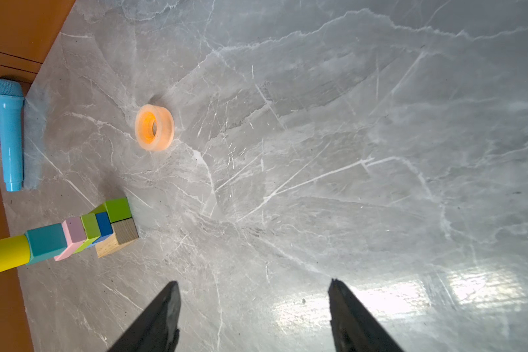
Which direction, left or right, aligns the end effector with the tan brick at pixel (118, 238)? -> left
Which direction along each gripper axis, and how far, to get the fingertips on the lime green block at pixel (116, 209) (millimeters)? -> left: 189mm / down: 104mm / forward: 192mm
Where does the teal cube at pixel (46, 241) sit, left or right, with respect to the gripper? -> left
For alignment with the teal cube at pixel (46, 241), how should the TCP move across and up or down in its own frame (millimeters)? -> left: 232mm / down: 97mm
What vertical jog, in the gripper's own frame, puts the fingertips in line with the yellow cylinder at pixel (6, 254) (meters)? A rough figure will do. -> down: 0.09m
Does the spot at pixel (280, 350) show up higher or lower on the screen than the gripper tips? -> lower
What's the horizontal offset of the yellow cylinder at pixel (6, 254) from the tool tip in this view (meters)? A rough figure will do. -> left: 0.25m
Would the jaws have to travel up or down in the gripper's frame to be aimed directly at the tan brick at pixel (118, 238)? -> down
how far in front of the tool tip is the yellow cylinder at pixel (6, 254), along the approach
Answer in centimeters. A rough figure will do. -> 10cm
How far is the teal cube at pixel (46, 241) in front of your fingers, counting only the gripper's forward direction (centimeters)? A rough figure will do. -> 13cm
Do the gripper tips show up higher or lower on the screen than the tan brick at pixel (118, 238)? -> lower
